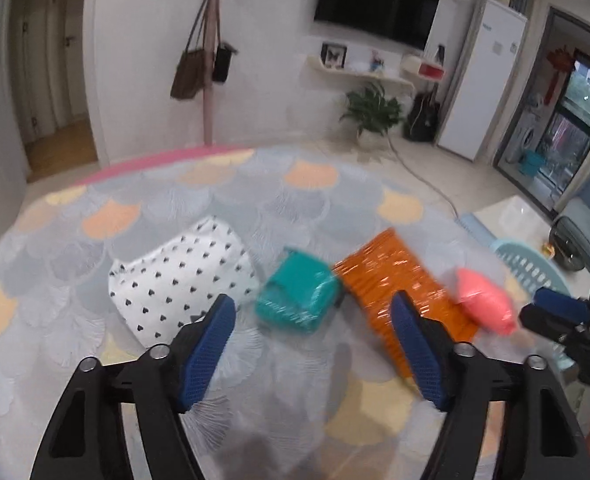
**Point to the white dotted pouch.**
(x=183, y=280)

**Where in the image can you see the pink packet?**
(x=485, y=302)

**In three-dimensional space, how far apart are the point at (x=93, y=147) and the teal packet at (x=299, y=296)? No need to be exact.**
8 feet.

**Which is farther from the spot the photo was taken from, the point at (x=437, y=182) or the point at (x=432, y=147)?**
The point at (x=432, y=147).

